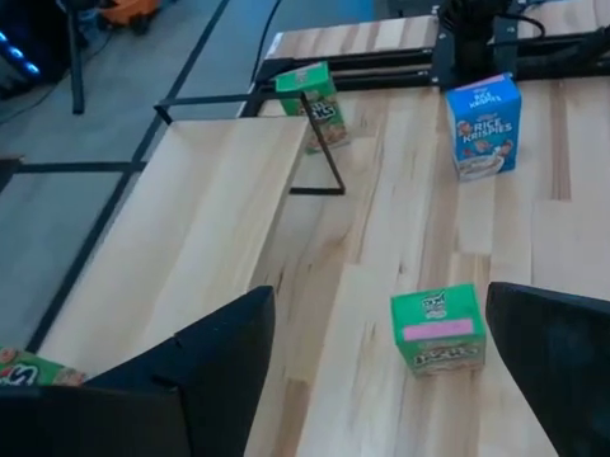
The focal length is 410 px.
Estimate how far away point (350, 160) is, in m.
0.621
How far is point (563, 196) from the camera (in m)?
0.498
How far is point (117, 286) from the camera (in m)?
0.406
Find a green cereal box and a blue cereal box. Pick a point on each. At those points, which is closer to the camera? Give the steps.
Green cereal box: pixel (437, 325), depth ≈ 33.0 cm
Blue cereal box: pixel (483, 102), depth ≈ 44.7 cm
Compare the depths: 33.0 < 44.7
Closer: green cereal box
